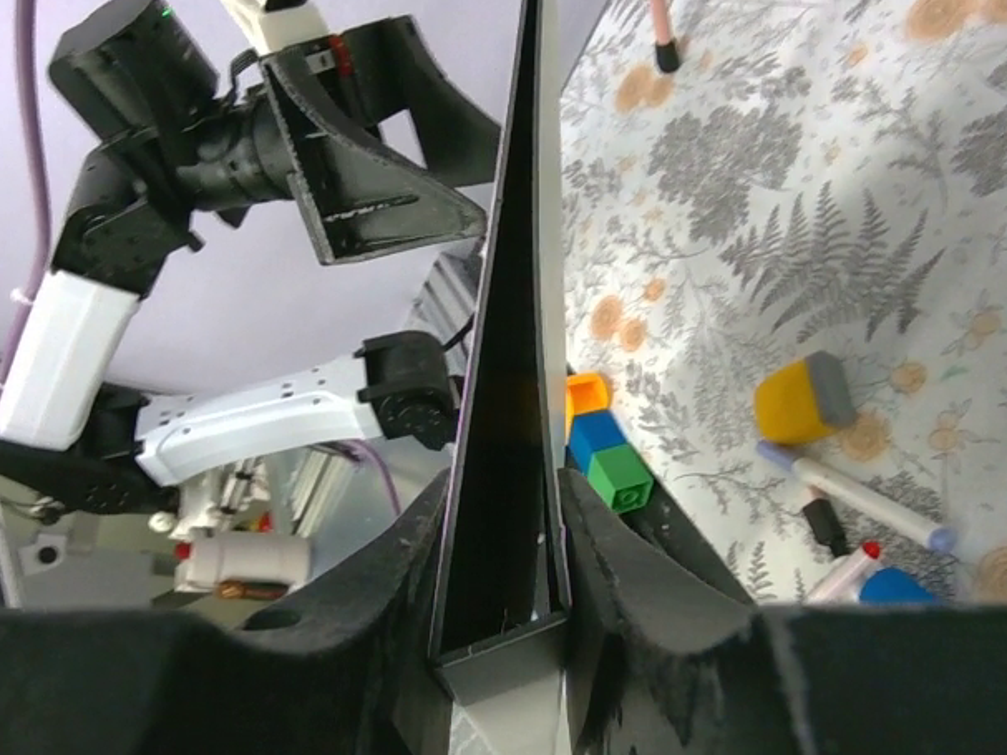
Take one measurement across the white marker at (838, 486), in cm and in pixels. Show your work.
Physical size ≈ 12.0 cm
Opposite edges: (757, 445), (953, 546)
Size in the image = √((953 - 757)² + (546 - 445)²) = 220 px
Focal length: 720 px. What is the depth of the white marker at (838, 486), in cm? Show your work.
Distance = focal length × physical size / size in the image = 720 × 12.0 / 220 = 39.3 cm
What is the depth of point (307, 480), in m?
1.128
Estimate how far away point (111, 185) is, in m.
0.411
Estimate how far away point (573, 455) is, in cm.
58.2
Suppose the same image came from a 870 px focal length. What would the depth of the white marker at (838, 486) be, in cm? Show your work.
Distance = focal length × physical size / size in the image = 870 × 12.0 / 220 = 47.5 cm
